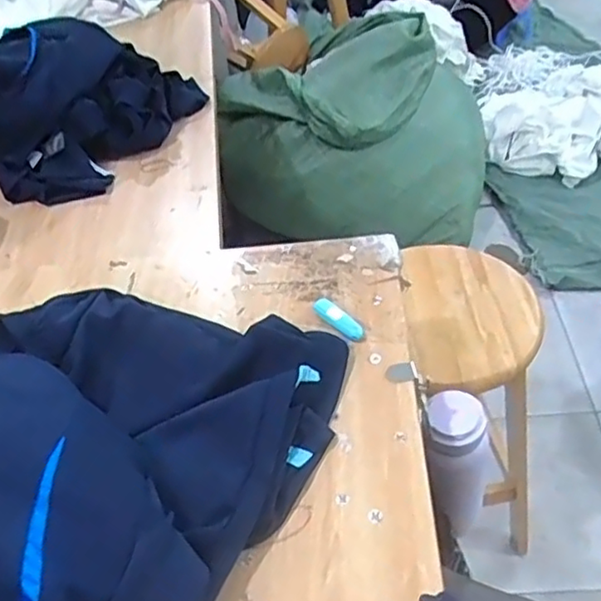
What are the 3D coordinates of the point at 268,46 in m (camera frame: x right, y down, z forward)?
(-0.090, -0.715, 1.867)

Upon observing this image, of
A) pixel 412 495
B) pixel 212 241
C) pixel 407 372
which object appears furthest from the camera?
pixel 212 241

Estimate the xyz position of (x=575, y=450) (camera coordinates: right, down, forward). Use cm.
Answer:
(58.8, 32.0, 137.6)

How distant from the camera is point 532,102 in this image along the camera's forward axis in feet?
7.19

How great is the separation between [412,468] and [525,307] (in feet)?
1.50

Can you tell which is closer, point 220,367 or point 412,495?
point 412,495

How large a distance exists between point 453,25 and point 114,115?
156.3 centimetres

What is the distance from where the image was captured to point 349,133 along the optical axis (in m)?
1.55

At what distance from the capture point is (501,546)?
1252 mm

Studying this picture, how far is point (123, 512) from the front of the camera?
468 millimetres

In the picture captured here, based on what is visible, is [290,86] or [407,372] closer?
[407,372]

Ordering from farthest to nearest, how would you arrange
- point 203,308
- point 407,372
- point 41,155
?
point 41,155 → point 203,308 → point 407,372

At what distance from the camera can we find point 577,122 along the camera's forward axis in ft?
6.84

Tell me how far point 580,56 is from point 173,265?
7.384 feet

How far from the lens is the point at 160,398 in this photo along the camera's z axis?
0.62 meters

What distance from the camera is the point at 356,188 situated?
1644 millimetres

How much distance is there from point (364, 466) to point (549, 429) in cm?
98.3

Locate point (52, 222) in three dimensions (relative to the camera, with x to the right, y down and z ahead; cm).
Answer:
(-34.7, -10.8, 92.2)

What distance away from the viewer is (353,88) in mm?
1519

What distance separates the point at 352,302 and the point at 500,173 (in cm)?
146.0

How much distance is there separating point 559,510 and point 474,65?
1.63m

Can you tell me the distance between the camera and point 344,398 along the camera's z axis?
2.036 ft
